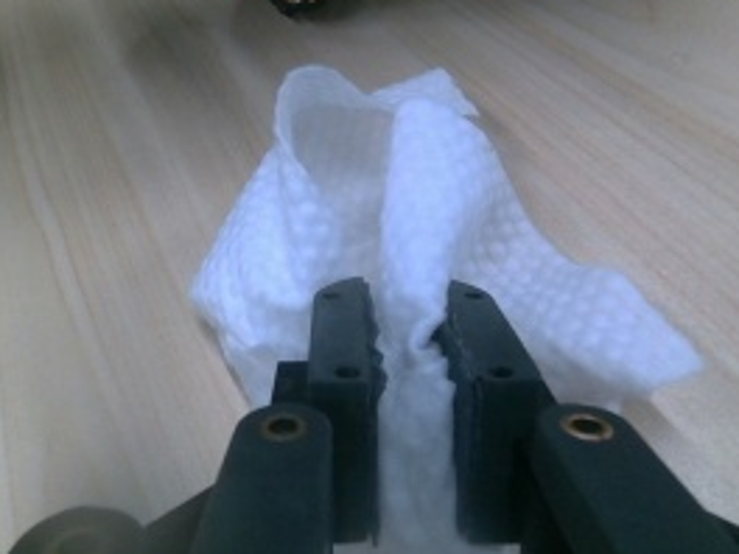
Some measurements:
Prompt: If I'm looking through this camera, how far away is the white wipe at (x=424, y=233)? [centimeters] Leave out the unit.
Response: 9.5

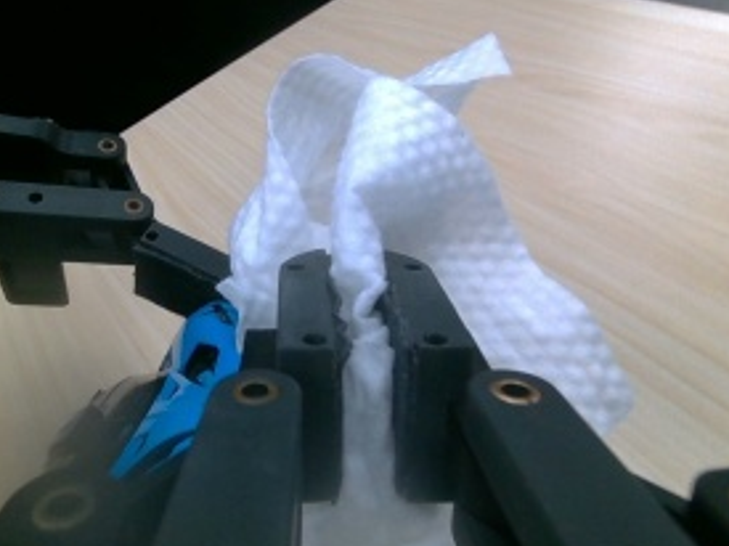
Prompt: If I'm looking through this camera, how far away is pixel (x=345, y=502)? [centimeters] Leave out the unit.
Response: 8.2

